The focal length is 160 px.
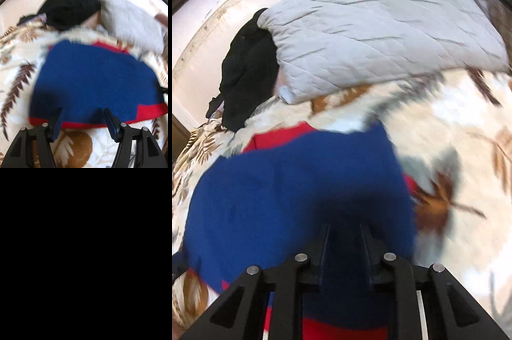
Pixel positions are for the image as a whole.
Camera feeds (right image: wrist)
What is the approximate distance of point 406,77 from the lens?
0.244 m

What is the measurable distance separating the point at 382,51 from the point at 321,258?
0.975 ft

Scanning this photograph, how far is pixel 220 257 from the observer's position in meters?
0.152

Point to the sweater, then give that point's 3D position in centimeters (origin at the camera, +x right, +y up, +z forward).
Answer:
(288, 188), at (-6.1, -2.0, 17.5)

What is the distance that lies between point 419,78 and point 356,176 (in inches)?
9.06

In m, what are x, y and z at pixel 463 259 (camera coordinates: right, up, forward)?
(0.107, -0.075, 0.094)

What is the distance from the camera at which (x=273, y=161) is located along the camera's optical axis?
8.47 inches

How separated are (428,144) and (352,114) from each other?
4.94 inches

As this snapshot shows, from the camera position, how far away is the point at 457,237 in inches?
4.25

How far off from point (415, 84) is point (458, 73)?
10.3 centimetres

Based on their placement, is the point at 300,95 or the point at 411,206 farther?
the point at 300,95

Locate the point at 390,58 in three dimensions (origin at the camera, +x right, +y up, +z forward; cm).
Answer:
(8.1, 19.4, 21.9)

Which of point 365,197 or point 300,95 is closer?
point 365,197

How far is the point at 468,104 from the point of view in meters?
0.176

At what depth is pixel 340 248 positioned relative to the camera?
0.122 metres

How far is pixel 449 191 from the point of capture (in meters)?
0.134

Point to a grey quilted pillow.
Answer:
[380, 44]

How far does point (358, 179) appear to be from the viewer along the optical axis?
0.502 feet

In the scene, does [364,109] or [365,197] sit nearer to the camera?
[365,197]
